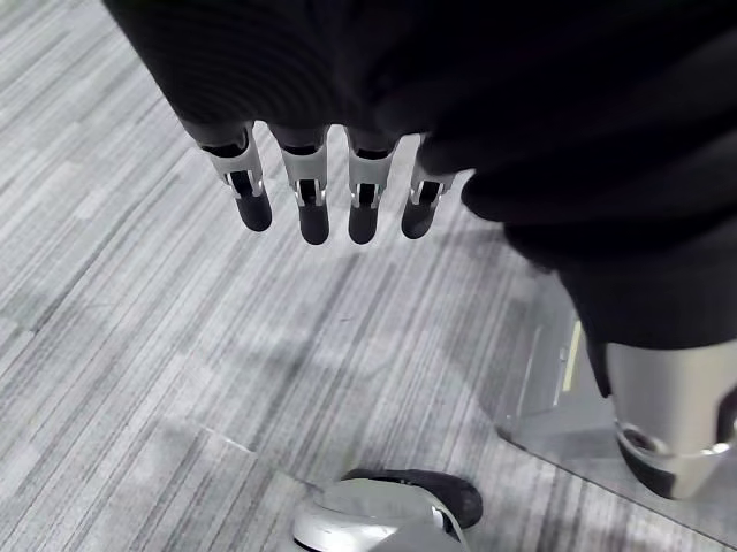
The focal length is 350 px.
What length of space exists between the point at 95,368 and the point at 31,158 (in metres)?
0.529

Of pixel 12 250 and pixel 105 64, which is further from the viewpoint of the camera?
pixel 105 64

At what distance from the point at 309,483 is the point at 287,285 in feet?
1.015

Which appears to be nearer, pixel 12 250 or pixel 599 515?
pixel 599 515

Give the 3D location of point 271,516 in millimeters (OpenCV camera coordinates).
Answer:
(-141, 309, 467)

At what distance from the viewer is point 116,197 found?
687 millimetres

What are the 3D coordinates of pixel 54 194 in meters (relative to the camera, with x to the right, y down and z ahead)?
(-0.640, -0.185, 0.688)

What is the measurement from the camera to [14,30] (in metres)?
0.917

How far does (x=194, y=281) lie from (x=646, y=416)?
0.644 m

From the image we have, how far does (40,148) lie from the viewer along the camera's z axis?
741 millimetres

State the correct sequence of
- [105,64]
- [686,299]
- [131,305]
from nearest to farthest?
[686,299] → [131,305] → [105,64]

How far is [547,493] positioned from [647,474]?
1.327ft

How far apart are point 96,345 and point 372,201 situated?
61.3 cm

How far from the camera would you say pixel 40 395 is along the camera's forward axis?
1.730 feet

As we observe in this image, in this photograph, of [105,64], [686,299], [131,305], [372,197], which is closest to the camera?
[686,299]

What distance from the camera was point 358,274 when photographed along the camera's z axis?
0.616 m

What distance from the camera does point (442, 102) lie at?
2.12 inches

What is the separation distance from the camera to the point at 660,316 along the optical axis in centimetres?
8.7

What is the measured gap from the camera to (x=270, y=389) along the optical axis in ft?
1.758

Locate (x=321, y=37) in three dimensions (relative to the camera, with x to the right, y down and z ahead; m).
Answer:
(-0.008, -0.036, 0.049)

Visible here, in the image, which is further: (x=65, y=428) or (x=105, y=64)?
(x=105, y=64)

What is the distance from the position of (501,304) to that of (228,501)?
50.6 cm

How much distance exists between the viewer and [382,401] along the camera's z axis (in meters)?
0.528
